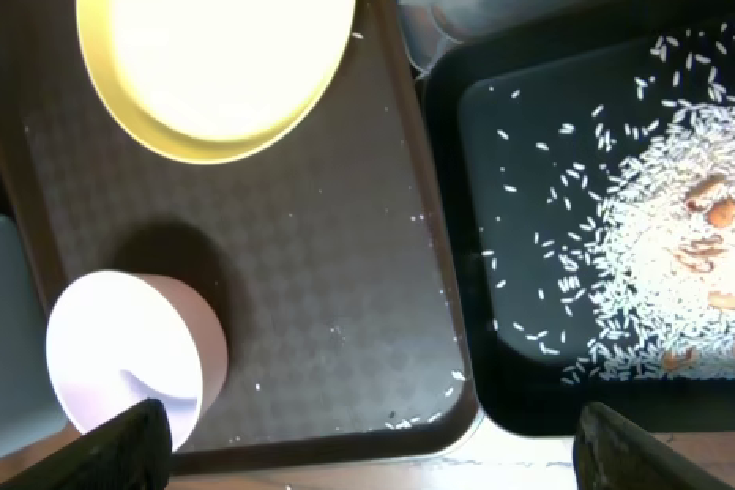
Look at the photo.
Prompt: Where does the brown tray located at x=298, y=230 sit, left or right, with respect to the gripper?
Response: Left.

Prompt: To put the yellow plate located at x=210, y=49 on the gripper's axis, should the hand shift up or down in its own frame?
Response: You'd move up.

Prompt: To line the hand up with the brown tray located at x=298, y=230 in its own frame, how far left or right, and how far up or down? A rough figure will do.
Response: Move the gripper 4 cm to the left and 4 cm down.

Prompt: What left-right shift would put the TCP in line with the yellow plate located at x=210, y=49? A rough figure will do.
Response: Close to 10 cm to the left.

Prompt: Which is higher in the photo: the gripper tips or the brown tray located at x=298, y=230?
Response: In the photo, the brown tray located at x=298, y=230 appears higher than the gripper tips.

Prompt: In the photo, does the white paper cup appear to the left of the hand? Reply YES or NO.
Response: YES.

